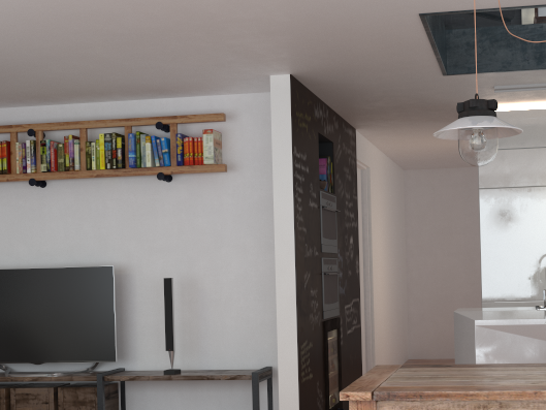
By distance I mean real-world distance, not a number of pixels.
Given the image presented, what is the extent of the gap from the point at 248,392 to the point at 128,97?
2.34 meters

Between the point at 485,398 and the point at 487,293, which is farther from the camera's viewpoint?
the point at 487,293

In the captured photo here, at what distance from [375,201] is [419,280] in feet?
8.84

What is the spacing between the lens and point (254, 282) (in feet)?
22.1

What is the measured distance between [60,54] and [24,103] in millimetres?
1667

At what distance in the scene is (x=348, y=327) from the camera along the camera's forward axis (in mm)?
7801

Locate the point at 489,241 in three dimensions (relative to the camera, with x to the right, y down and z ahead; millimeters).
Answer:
(1743, 286, 7245)

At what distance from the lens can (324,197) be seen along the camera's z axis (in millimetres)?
7036

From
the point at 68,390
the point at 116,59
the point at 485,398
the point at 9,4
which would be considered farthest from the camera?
the point at 68,390

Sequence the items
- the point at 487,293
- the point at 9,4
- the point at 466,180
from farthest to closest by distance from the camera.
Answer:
the point at 466,180 → the point at 487,293 → the point at 9,4

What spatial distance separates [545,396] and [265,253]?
3712 mm

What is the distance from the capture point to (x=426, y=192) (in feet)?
39.3

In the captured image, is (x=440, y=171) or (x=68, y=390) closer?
(x=68, y=390)

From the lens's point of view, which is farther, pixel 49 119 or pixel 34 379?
pixel 49 119

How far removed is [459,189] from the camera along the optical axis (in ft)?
39.0

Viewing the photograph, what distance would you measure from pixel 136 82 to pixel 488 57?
239cm

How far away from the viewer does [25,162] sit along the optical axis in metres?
7.08

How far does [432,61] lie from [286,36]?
1122 millimetres

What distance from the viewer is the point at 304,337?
6.25 meters

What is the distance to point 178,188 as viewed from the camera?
693 centimetres

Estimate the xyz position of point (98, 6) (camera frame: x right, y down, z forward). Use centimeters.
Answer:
(-84, -96, 466)

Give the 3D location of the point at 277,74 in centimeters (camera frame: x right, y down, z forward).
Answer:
(3, -86, 621)

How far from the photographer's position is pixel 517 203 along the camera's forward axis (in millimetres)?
7208
